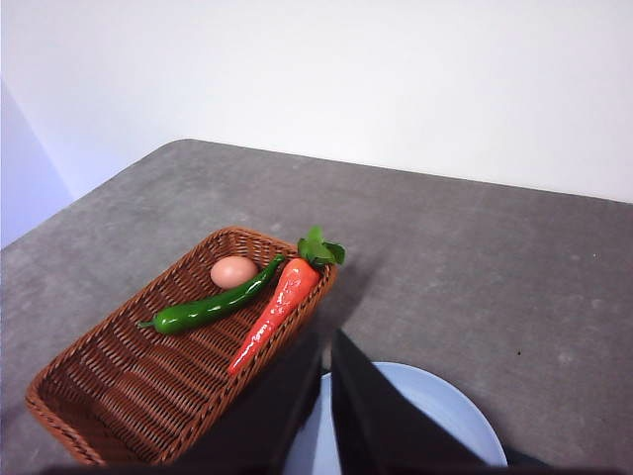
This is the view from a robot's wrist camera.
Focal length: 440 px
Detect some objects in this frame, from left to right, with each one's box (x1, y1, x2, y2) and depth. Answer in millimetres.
1. brown wicker basket: [26, 227, 336, 465], 467 mm
2. green chili pepper: [137, 254, 285, 334], 492 mm
3. brown egg: [211, 256, 258, 289], 532 mm
4. red carrot: [227, 227, 345, 375], 468 mm
5. light blue plate: [284, 362, 507, 475], 396 mm

